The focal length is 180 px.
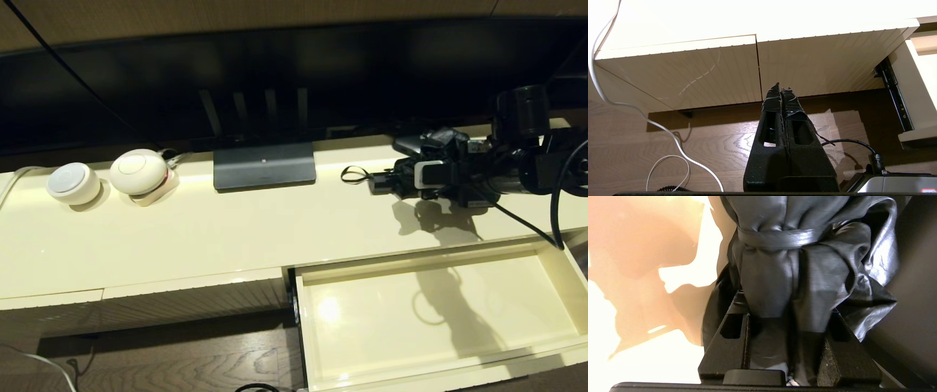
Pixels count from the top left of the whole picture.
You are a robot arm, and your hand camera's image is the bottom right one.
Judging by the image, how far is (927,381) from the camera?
0.342m

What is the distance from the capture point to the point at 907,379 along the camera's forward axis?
36.0cm

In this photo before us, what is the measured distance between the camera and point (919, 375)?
34.8 cm
